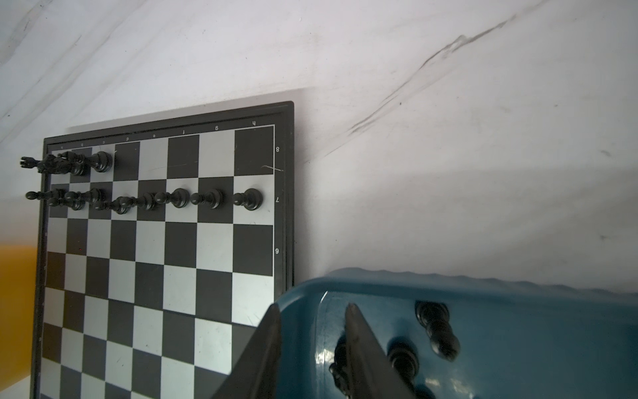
Find how much the dark blue tray at pixel (517, 328) is above or below the end effector axis, per the wrist camera. Answer in a sentence. The TCP, moving up or down in the tool frame to center on the dark blue tray at pixel (517, 328), needs to go 0.04 metres down.
Quick check: fingertips to the dark blue tray at pixel (517, 328), along the approach axis, how far? Answer in a sentence. Only counting the approach direction, the dark blue tray at pixel (517, 328) is forward of the fingertip plane by 0.02 metres.
Left/right offset of the dark blue tray at pixel (517, 328) with respect to the end effector? Answer in a sentence. The horizontal offset in the image from the tool tip to the dark blue tray at pixel (517, 328) is 0.12 metres right.
